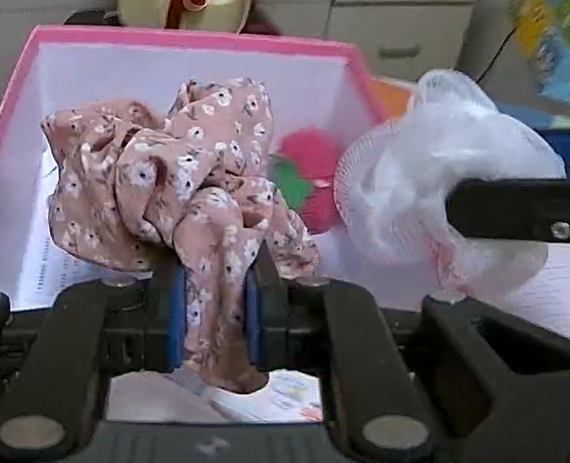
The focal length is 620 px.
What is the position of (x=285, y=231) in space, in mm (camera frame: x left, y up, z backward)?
(0, 0, -147)

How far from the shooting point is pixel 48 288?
1.089 ft

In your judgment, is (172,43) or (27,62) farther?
(172,43)

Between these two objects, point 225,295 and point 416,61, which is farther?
point 416,61

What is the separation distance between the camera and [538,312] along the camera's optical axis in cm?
38.9

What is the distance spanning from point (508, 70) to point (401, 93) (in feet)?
2.318

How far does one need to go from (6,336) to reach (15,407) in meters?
0.028

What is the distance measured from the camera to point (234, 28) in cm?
83.4

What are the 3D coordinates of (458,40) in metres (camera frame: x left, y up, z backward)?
(-0.382, 0.395, -1.255)

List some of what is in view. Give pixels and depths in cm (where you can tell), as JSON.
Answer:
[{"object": "sponge", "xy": [436, 169]}, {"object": "pink floral cloth", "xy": [168, 169], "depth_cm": 13.4}]

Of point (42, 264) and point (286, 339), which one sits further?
point (42, 264)

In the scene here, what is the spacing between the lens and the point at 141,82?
0.369m

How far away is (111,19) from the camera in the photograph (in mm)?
857

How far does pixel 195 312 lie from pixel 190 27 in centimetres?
74.0

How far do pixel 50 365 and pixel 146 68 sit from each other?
0.316 m

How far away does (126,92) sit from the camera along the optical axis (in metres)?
0.373

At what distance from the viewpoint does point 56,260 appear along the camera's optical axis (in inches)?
13.71

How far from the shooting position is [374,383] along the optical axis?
0.080 metres
